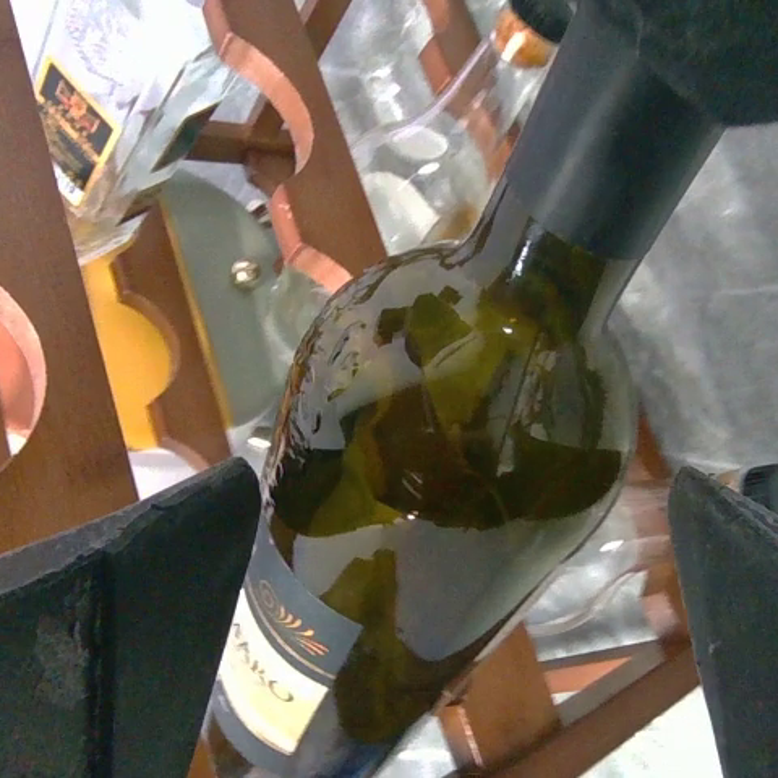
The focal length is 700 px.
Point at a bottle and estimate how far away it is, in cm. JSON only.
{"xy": [456, 430], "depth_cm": 11.7}
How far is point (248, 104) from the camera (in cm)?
49.0
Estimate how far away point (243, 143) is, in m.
0.494
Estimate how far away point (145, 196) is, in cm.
40.2
